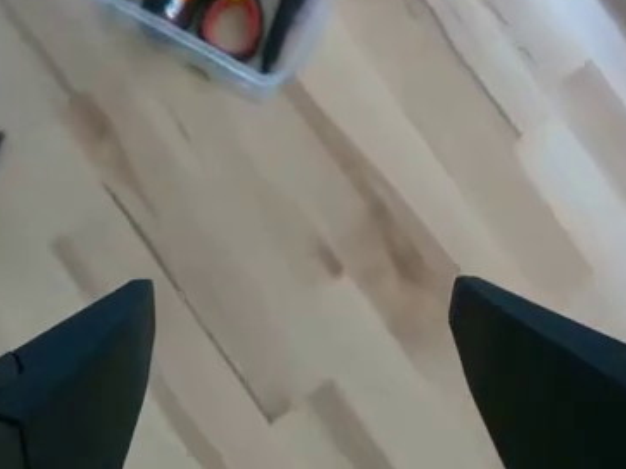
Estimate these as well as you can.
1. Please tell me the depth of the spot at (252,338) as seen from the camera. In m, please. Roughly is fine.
0.32
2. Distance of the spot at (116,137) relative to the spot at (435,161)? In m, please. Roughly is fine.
0.19
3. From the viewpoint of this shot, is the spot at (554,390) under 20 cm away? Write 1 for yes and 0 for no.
1
